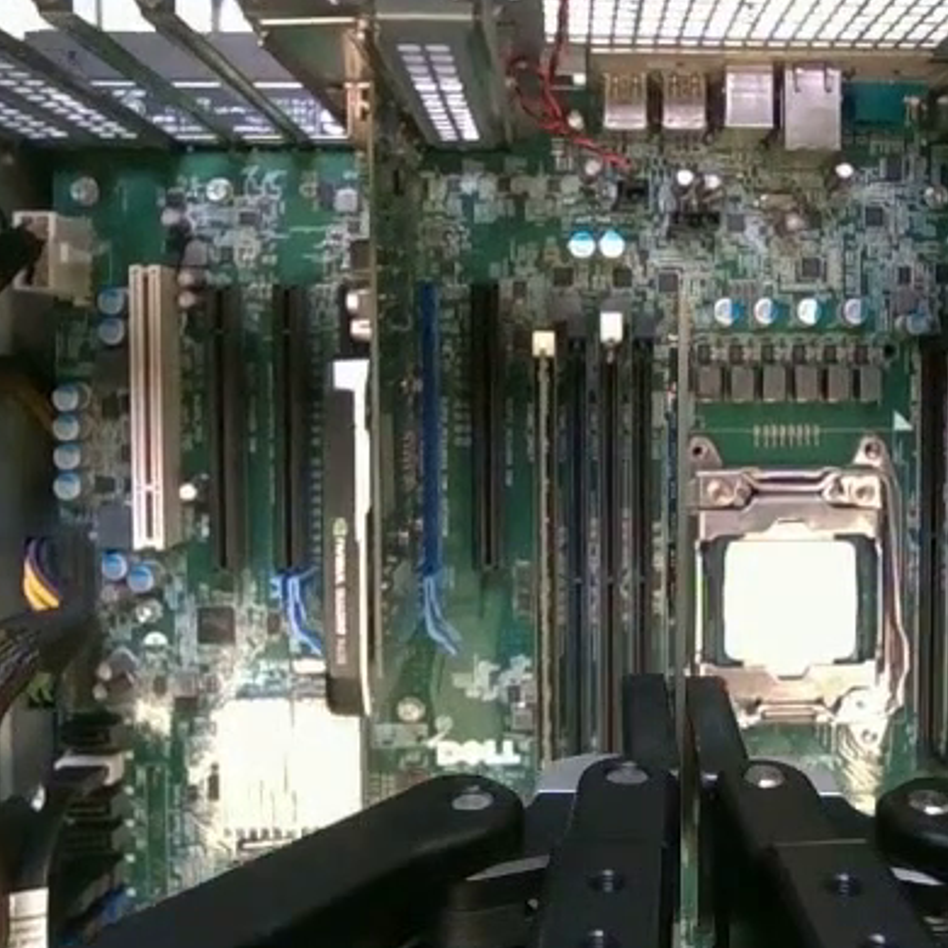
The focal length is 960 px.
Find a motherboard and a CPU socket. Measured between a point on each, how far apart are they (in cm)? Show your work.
Motherboard: pixel (443, 443), depth ≈ 30.6 cm
CPU socket: pixel (805, 642), depth ≈ 30.5 cm
Difference across the image ≈ 13.2 cm
Depth difference = 30.6 - 30.5 = 0.1 cm
Straight-line distance = √(difference across the image² + depth difference²) = √(13.2² + 0.1²) = 13.2 cm
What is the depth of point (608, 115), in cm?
28.9
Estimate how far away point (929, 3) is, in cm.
23.6
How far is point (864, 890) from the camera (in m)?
0.082
